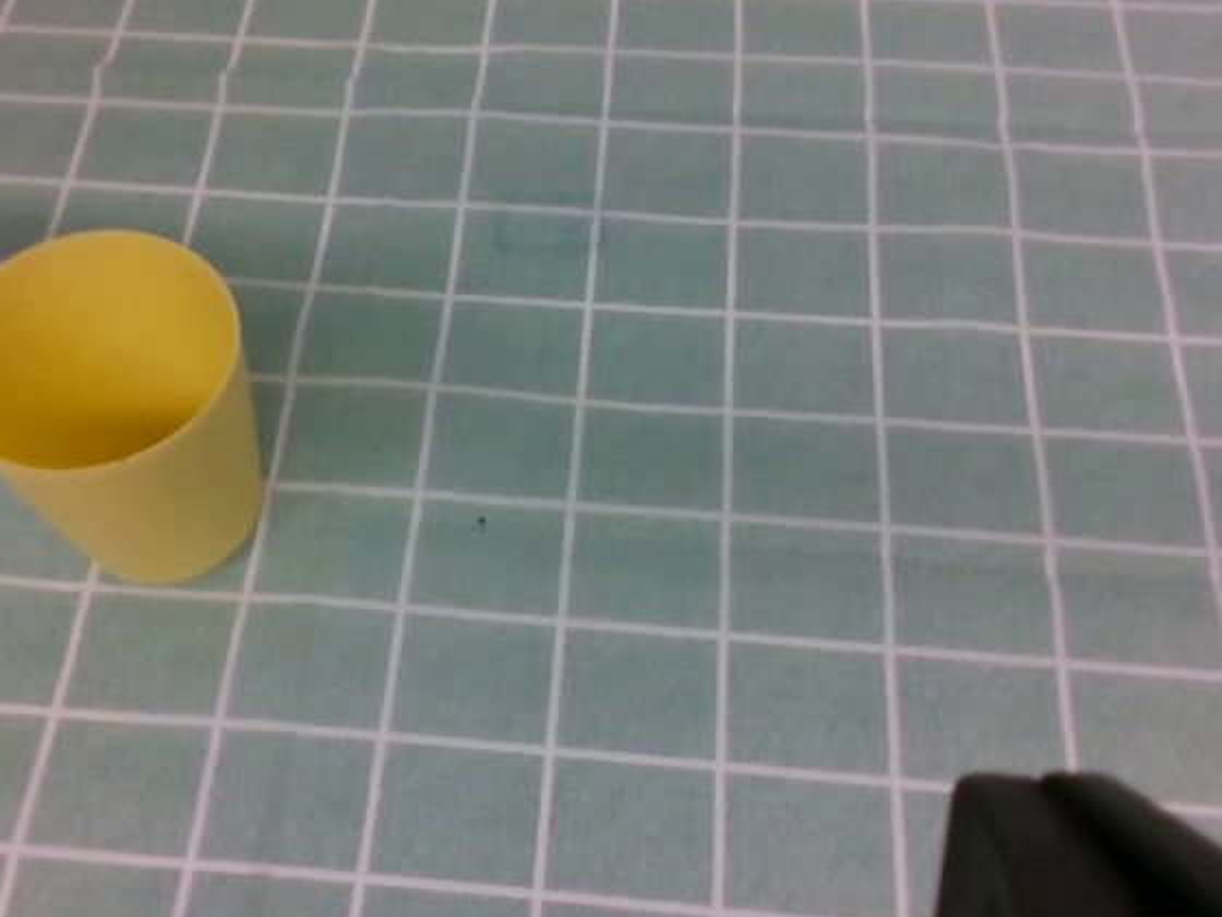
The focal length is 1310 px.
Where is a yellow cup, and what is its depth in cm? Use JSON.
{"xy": [90, 367], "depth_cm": 39.3}
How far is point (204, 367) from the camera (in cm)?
39.2
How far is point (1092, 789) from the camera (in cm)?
10.9
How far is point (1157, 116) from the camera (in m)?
0.486
